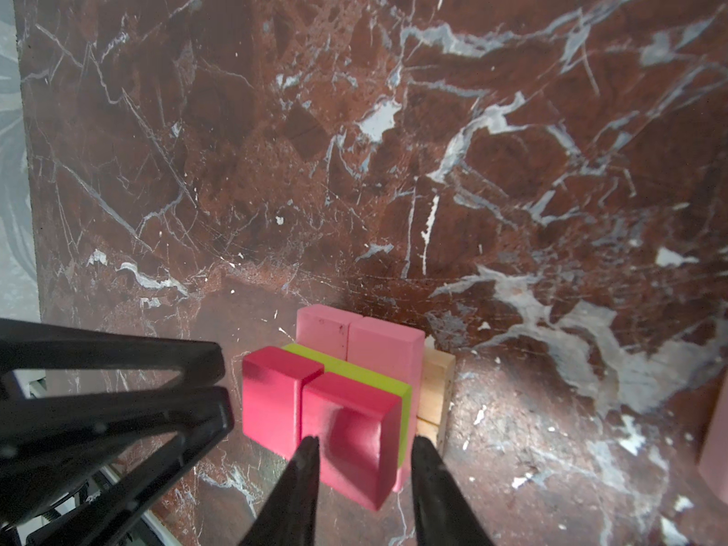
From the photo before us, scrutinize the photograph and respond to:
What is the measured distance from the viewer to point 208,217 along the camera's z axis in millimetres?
220

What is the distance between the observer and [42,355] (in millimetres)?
94

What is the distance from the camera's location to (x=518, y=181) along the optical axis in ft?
0.387

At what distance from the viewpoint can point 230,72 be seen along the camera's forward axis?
0.194m

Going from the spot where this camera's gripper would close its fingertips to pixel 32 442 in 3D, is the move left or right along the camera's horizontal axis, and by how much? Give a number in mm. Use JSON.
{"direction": "left", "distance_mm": 72}

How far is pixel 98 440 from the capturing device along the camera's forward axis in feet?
0.251

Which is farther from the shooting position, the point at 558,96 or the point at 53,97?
the point at 53,97

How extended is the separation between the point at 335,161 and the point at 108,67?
0.271 m

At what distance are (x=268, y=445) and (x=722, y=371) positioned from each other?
0.150 meters

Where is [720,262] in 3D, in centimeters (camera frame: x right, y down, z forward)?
(10.7, -0.3, 9.3)

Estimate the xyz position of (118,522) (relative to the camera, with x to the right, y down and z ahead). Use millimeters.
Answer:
(-69, 65, 84)

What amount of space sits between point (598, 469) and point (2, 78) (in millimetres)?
767

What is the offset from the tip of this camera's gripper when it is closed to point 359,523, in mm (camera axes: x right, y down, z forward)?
(-1, 81, 78)

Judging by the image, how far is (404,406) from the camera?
0.358 feet

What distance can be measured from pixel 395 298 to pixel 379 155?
64 mm

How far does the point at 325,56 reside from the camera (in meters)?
0.158

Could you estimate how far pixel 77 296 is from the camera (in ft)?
1.197

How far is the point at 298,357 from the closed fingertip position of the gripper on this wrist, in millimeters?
41

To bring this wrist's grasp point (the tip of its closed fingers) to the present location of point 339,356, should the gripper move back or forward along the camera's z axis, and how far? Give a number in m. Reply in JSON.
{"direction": "forward", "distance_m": 0.038}

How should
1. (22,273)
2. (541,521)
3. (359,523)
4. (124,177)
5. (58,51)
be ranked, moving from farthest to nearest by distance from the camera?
(22,273), (58,51), (124,177), (359,523), (541,521)

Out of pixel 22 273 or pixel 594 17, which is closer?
pixel 594 17

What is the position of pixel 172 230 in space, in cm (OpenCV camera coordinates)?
(-15.4, -3.1, 24.5)

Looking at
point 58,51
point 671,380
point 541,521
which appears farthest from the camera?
point 58,51

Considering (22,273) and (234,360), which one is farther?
(22,273)

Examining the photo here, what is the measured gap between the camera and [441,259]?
13.6cm

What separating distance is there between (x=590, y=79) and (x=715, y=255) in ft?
0.210

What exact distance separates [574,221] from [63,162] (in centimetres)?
49.3
